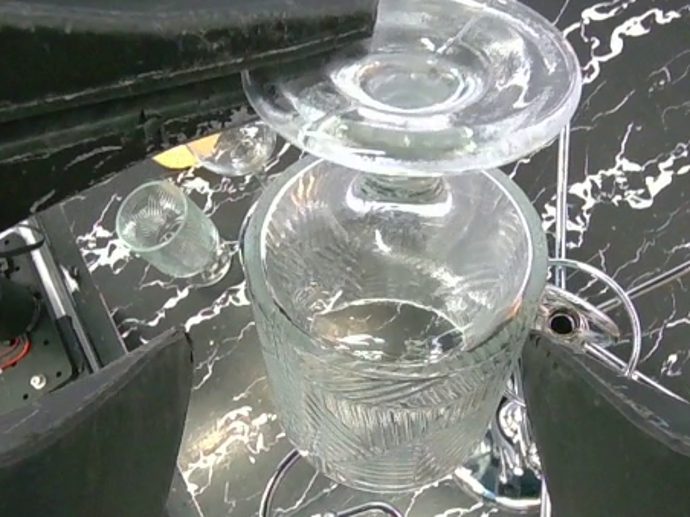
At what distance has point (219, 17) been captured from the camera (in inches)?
3.44

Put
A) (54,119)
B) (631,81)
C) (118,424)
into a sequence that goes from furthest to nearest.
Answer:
(631,81) > (118,424) > (54,119)

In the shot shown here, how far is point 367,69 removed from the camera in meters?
0.10

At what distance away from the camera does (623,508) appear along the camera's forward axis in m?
0.09

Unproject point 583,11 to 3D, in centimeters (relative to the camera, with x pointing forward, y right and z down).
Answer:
(63.7, 25.8, -26.7)

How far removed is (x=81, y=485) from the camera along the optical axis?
0.298 feet

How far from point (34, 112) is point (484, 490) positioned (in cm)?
48.8

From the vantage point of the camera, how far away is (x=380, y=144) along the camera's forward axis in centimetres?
8.7

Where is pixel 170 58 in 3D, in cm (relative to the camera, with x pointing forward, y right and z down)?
(8.4, -2.4, -2.8)

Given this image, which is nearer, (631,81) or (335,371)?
(335,371)

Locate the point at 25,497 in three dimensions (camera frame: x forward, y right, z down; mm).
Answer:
(76, -40, 30)

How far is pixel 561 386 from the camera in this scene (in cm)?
11.7

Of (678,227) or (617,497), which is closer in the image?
(617,497)

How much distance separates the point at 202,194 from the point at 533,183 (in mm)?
349

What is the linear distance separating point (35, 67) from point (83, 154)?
0.051ft

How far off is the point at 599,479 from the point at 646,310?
0.47 m

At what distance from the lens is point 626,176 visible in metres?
0.56

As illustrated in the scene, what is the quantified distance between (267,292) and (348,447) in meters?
0.04

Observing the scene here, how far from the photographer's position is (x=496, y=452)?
497 millimetres

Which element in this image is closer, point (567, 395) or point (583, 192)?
point (567, 395)

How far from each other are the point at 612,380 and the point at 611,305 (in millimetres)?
451

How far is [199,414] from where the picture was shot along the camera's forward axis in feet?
1.88

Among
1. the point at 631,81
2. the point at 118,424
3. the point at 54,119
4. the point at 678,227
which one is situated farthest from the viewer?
the point at 631,81
